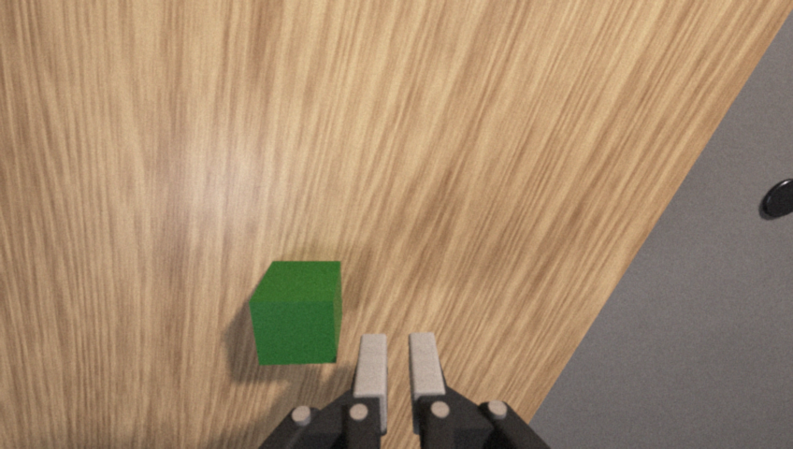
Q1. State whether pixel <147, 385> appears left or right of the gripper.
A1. left

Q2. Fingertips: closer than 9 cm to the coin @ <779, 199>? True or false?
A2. false

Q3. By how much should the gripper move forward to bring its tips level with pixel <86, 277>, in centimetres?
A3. approx. 3.0 cm

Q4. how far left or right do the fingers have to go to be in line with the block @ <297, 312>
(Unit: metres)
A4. 0.037 m to the left

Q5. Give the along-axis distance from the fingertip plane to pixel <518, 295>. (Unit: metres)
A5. approx. 0.041 m

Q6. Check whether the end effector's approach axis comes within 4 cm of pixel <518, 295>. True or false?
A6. false

